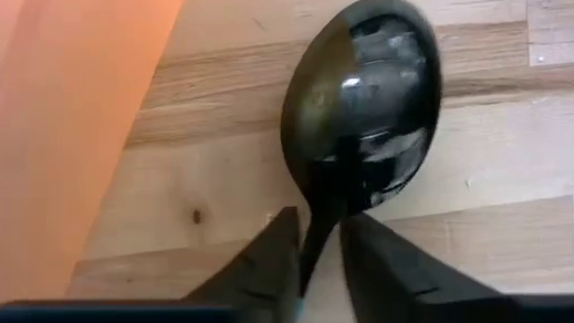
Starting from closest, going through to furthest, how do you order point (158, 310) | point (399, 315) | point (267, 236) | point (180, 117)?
point (158, 310), point (399, 315), point (267, 236), point (180, 117)

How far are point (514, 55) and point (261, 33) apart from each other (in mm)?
80

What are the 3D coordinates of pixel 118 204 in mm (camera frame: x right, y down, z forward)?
(-49, 13, 107)

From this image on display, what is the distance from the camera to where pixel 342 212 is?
96 millimetres

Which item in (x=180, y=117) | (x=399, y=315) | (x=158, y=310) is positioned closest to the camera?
(x=158, y=310)

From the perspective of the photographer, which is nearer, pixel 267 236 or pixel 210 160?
pixel 267 236

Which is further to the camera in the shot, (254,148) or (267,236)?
(254,148)

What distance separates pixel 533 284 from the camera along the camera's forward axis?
4.76 inches

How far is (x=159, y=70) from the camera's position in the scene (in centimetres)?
10.2

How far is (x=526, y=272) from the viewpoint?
12.0 cm

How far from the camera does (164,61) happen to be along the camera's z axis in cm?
10.2

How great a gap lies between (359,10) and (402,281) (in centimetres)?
6.7

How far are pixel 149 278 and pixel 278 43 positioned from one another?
80 mm

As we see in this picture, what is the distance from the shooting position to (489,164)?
11.5 centimetres

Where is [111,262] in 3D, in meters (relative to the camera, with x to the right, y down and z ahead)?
(-0.053, 0.030, 0.109)

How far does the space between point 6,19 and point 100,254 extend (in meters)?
0.069

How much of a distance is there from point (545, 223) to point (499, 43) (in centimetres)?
6.3

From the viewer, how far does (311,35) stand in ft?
0.338

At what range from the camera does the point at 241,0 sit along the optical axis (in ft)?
0.330

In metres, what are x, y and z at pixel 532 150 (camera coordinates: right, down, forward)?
(0.081, -0.003, 0.116)

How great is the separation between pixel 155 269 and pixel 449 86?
0.349 feet

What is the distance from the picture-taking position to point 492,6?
0.109 meters

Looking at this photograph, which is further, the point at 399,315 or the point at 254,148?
the point at 254,148
